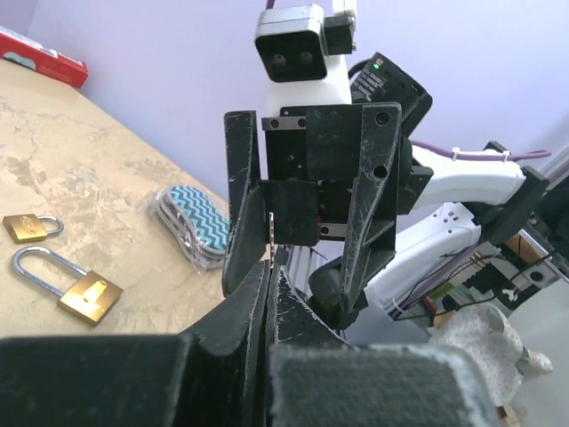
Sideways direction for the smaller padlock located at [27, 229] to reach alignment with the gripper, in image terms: right.
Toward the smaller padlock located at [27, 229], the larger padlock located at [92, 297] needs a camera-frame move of 8.4 centimeters left, 7.6 centimeters up and 1.4 centimeters forward.
